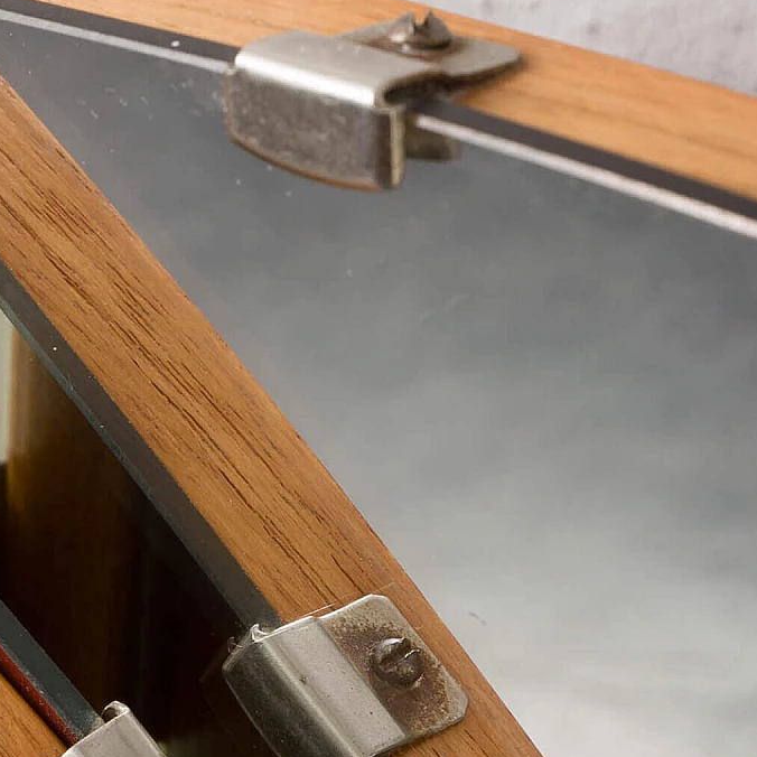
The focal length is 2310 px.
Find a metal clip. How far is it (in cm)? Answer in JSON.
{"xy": [351, 95], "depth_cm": 19.6}
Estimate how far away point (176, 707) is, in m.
0.227
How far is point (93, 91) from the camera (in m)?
0.217
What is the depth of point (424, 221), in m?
0.199
